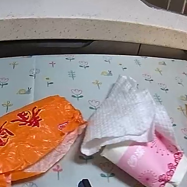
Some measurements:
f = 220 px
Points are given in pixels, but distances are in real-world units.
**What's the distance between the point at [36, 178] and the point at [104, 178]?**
About 71 millimetres.

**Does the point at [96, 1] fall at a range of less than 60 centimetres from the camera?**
Yep.

